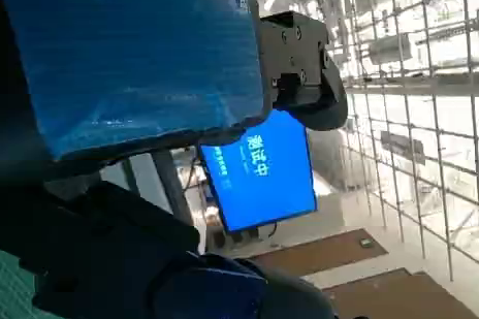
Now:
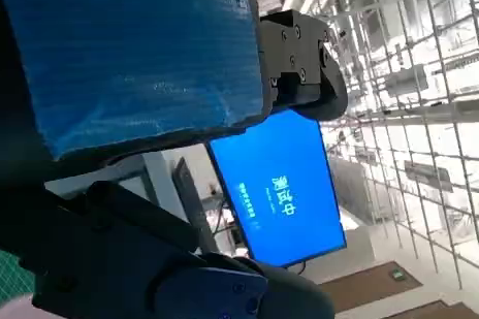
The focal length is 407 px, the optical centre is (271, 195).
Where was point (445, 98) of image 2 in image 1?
[427, 70]
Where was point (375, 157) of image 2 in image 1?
[352, 124]
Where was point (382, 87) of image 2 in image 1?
[365, 53]
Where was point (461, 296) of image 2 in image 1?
[424, 265]
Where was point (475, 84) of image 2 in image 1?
[457, 57]
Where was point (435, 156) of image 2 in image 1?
[411, 127]
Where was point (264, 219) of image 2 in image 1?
[237, 178]
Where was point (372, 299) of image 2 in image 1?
[338, 264]
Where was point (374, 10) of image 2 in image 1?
out of view
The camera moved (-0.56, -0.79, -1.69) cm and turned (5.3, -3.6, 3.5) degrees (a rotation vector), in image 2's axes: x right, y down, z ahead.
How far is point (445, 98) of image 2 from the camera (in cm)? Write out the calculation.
Same point in image 1: (427, 70)
Lens distortion: small
With the camera's turn undone = (427, 70) rotated by (-5.3, 3.6, -3.5) degrees = (446, 98)
Disparity in x = 446 - 445 = 1 px, too small to triangulate
Depth: about 370.4 cm
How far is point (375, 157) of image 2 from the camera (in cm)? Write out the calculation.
Same point in image 1: (352, 124)
Lens distortion: small
With the camera's turn undone = (352, 124) rotated by (-5.3, 3.6, -3.5) degrees = (374, 156)
Disparity in x = 374 - 375 = -1 px, too small to triangulate
Depth: about 526.9 cm
